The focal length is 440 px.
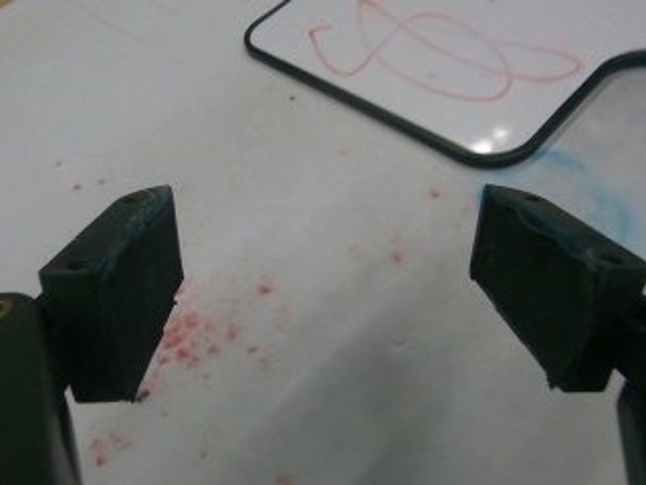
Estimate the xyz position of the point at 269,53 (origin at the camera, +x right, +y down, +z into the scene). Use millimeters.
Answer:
(-27, -94, 217)

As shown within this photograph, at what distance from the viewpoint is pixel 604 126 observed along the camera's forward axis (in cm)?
16.1

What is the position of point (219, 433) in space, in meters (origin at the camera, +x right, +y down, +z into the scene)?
(-0.030, 0.056, 0.127)

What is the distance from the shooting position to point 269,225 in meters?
0.164

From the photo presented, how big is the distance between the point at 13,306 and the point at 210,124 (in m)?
0.146

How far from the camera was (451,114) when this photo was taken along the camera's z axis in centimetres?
17.2

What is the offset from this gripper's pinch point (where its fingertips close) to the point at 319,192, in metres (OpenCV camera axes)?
(-0.002, -0.014, 0.060)

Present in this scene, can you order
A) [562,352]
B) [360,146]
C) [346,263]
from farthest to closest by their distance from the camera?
[360,146] > [346,263] > [562,352]

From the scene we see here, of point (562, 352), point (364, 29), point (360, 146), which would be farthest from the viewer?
point (364, 29)

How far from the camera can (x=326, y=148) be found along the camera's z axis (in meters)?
0.180

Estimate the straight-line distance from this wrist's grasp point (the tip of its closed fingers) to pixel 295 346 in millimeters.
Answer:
48

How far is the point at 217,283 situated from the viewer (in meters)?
0.154

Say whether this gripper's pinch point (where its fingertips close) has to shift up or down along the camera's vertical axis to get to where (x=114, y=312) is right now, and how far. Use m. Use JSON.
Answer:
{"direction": "down", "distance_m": 0.017}

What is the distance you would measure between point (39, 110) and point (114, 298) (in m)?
0.216

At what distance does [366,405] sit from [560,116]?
12.4cm

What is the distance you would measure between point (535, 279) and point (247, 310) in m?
0.090

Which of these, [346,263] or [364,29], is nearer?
[346,263]

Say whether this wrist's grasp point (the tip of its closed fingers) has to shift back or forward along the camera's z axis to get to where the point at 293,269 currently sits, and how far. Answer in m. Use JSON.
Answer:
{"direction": "forward", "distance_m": 0.044}

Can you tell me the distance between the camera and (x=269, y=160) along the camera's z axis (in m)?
0.182

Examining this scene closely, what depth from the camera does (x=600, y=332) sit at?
77mm

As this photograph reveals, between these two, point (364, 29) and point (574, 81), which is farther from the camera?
point (364, 29)

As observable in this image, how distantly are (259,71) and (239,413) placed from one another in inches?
6.33

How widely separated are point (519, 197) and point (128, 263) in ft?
0.279

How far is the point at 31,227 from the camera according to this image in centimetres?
18.6

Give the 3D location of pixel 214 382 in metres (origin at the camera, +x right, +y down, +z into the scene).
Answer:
(-0.034, 0.044, 0.135)

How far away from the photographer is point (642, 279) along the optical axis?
7.4cm
